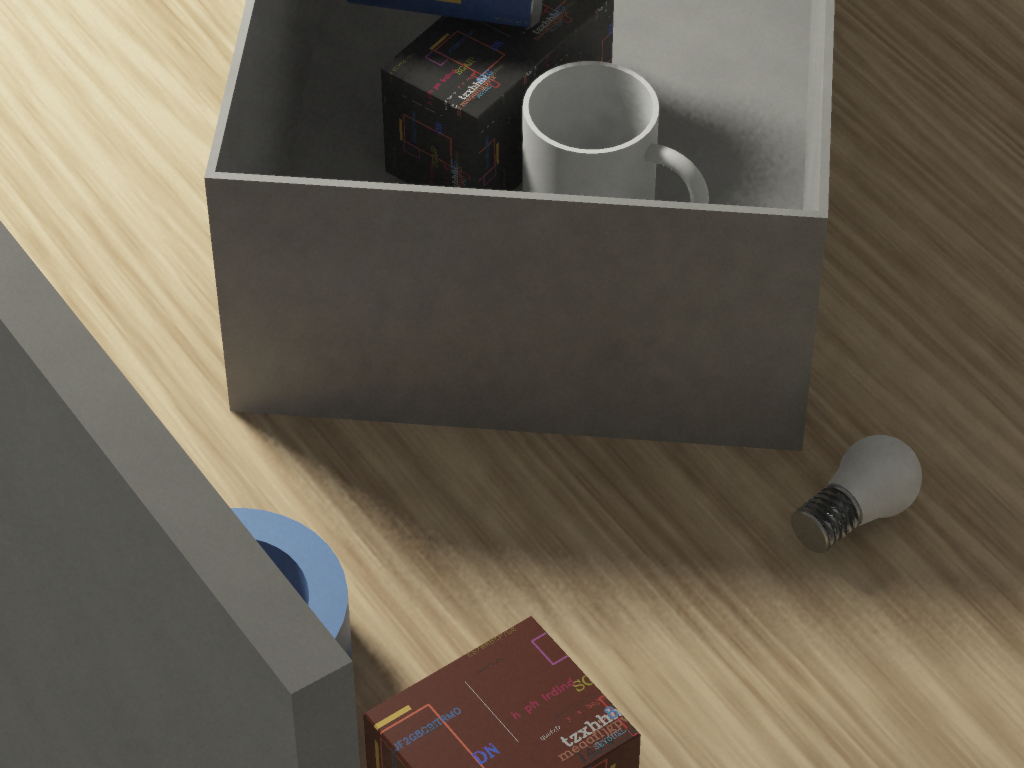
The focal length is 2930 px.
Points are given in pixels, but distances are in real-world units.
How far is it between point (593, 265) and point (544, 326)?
0.052 meters

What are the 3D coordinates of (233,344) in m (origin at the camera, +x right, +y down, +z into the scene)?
(-0.143, -0.020, 1.498)

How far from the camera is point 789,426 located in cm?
150.4

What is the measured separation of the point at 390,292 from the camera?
4.783ft

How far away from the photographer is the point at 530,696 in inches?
51.64

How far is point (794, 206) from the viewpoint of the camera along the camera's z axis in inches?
64.34

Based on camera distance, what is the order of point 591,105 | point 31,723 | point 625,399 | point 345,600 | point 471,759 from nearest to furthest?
point 31,723
point 471,759
point 345,600
point 625,399
point 591,105

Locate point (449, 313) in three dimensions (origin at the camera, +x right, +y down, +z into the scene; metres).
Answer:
(-0.031, -0.035, 1.465)

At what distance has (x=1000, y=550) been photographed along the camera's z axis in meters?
1.473

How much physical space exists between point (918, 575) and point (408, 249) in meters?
0.302

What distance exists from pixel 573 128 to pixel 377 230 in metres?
0.233

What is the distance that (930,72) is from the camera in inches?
67.44

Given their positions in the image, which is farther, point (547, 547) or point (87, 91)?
point (87, 91)

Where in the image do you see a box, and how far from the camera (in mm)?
(479, 92), 1581 mm

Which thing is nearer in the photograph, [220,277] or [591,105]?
[220,277]

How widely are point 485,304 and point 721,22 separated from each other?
0.358 m

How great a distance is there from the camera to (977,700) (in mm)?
1411

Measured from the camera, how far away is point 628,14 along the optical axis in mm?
1743
